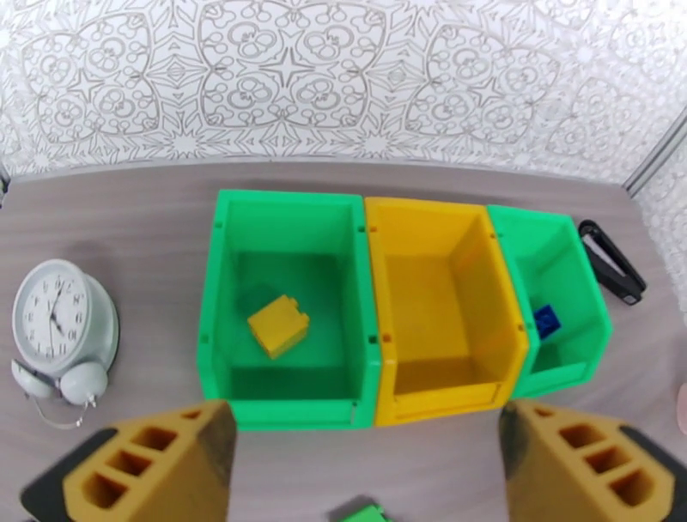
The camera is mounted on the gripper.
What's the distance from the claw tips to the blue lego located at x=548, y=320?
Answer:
Approx. 31.9 centimeters.
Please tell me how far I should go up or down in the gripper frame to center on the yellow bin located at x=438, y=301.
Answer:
Down by 12.2 centimeters.
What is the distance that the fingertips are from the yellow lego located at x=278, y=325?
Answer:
Approx. 19.2 centimeters.
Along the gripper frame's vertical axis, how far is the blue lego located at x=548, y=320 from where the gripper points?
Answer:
Down by 13.9 centimeters.
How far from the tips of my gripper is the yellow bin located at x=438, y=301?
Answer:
Approx. 26.9 centimeters.
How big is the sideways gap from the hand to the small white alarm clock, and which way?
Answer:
Left by 24.8 centimeters.
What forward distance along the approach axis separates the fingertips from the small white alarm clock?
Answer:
Approx. 10.2 centimeters.
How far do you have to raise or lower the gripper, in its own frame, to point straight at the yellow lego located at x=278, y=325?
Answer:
Down by 9.3 centimeters.
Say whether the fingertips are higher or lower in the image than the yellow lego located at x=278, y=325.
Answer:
Lower.
